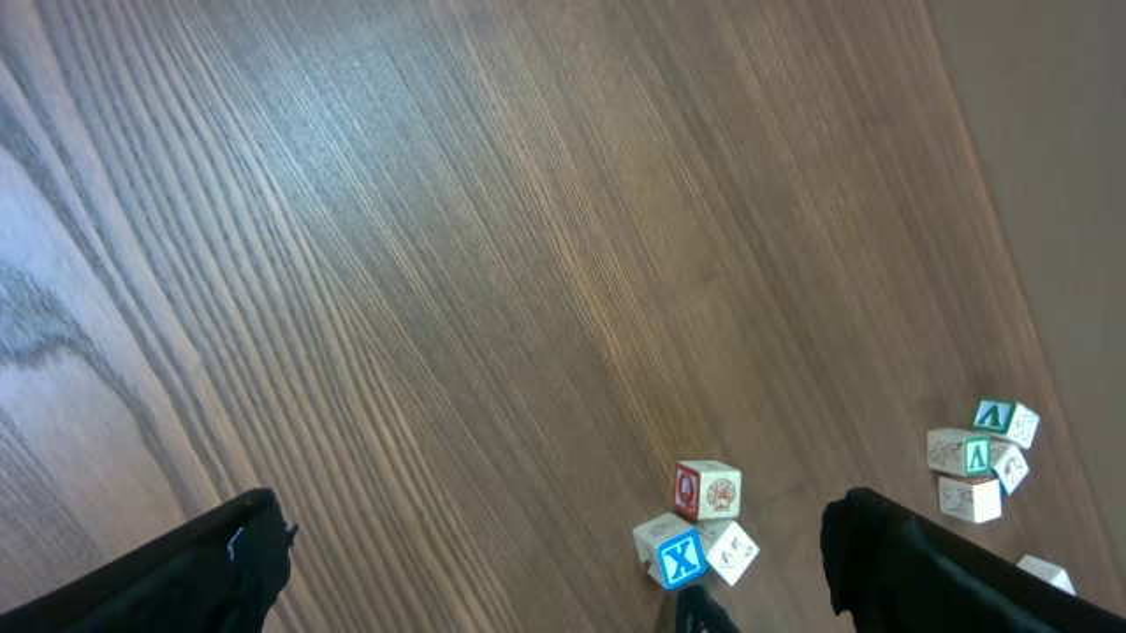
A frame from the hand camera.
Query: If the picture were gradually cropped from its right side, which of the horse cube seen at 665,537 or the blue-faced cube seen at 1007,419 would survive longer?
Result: the horse cube
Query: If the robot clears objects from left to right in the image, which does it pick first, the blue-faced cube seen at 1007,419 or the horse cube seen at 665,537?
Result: the horse cube
